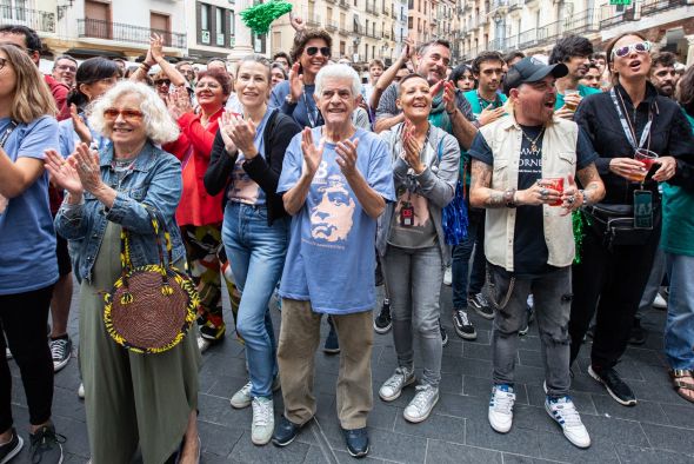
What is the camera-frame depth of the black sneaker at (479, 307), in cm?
470.7
